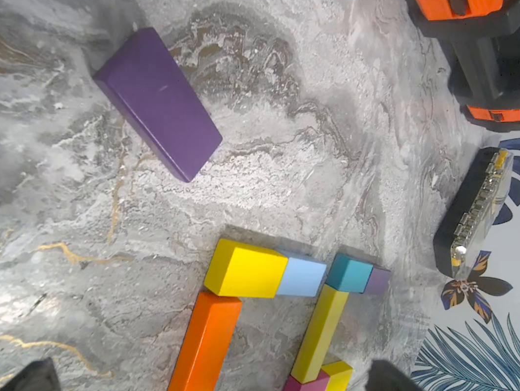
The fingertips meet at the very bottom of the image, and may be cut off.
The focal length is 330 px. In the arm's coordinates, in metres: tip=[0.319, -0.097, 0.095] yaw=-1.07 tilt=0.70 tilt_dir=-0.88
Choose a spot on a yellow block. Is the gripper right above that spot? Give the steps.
Yellow block: at (246, 268)
Where the gripper would land: (97, 260)
Error right in the image ≈ 0.085 m
Error up in the image ≈ -0.030 m
Image right, in the arm's axes = (cos(yaw), sin(yaw)) = (cos(-1.07), sin(-1.07)) = (0.480, -0.877)
Image up, in the arm's axes = (-sin(yaw), cos(yaw)) = (0.877, 0.480)
Move = error right × image right + error up × image up = 0.085 × (0.480, -0.877) + (-0.030) × (0.877, 0.480) = (0.014, -0.089) m
Target = tip + move = (0.319, -0.097) + (0.014, -0.089) = (0.333, -0.186) m
Distance to move = √(0.014² + (-0.089)²) = 0.090 m
Lined up (within 0.02 m)? 0.090 ≥ 0.02, so no
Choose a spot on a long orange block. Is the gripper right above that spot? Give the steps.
Long orange block: at (216, 311)
Where the gripper would land: (97, 260)
Error right in the image ≈ 0.063 m
Error up in the image ≈ -0.050 m
Image right, in the arm's axes = (cos(yaw), sin(yaw)) = (cos(-1.07), sin(-1.07)) = (0.480, -0.877)
Image up, in the arm's axes = (-sin(yaw), cos(yaw)) = (0.877, 0.480)
Move = error right × image right + error up × image up = 0.063 × (0.480, -0.877) + (-0.050) × (0.877, 0.480) = (-0.014, -0.079) m
Target = tip + move = (0.319, -0.097) + (-0.014, -0.079) = (0.305, -0.176) m
Distance to move = √((-0.014)² + (-0.079)²) = 0.080 m
Lined up (within 0.02 m)? 0.080 ≥ 0.02, so no
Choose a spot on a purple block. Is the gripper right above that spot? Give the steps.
Purple block: at (141, 79)
Where the gripper would land: (97, 260)
Error right in the image ≈ 0.021 m
Error up in the image ≈ 0.076 m
Image right, in the arm's axes = (cos(yaw), sin(yaw)) = (cos(-1.07), sin(-1.07)) = (0.480, -0.877)
Image up, in the arm's axes = (-sin(yaw), cos(yaw)) = (0.877, 0.480)
Move = error right × image right + error up × image up = 0.021 × (0.480, -0.877) + 0.076 × (0.877, 0.480) = (0.077, 0.018) m
Target = tip + move = (0.319, -0.097) + (0.077, 0.018) = (0.396, -0.079) m
Distance to move = √(0.077² + 0.018²) = 0.079 m
Lined up (within 0.02 m)? 0.079 ≥ 0.02, so no
